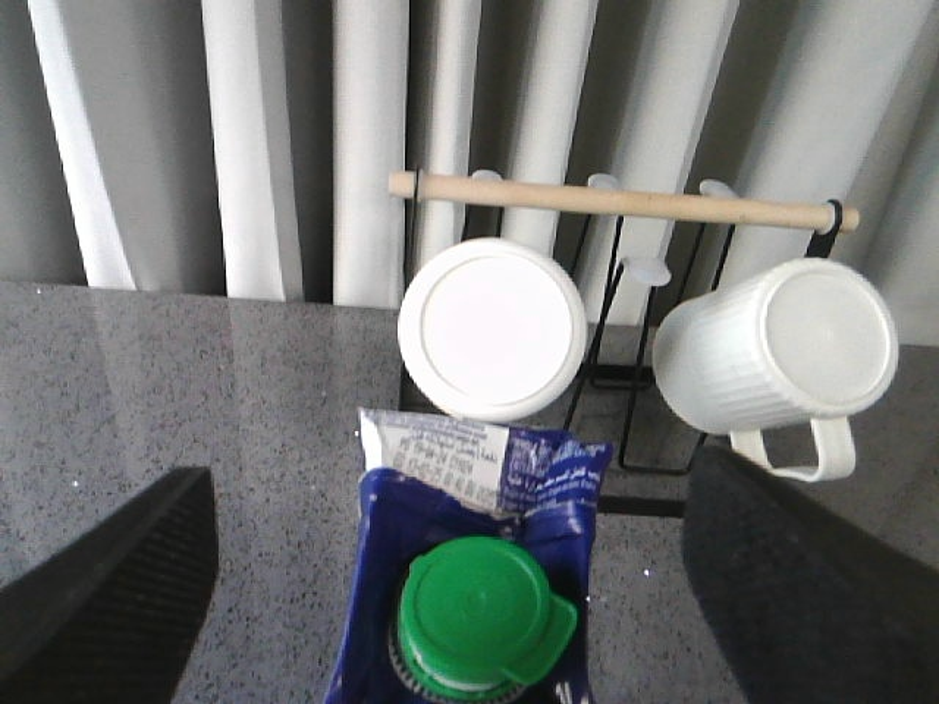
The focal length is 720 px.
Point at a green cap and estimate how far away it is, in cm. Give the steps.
Position in the image: (483, 607)
Edges: (400, 602), (570, 642)
Apparent size = sqrt((570 - 400)**2 + (642 - 602)**2) = 175 px
Actual size ~ 3.5 cm
Distance from the camera = focal length * actual size / apparent size = 720 * 3.5 / 175 = 14.4 cm
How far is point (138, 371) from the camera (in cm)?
48.5
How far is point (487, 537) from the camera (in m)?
0.166
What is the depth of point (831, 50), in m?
0.462
